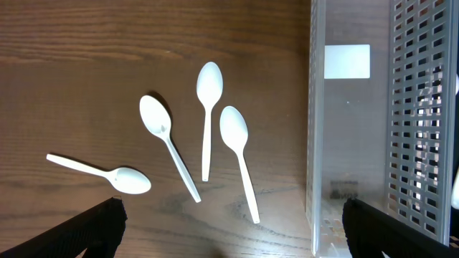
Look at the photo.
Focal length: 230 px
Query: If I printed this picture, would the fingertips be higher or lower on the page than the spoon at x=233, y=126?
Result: Lower.
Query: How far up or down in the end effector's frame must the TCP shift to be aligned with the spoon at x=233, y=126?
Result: 68 millimeters down.
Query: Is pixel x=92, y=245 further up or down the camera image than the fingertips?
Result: Down.
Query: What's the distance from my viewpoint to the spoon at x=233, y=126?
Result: 327 millimeters.
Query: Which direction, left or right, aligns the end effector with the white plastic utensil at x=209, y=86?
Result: Left.
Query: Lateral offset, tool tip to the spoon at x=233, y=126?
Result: 4 millimeters to the right.
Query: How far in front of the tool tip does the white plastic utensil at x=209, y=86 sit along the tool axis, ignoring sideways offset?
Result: 248 millimeters.
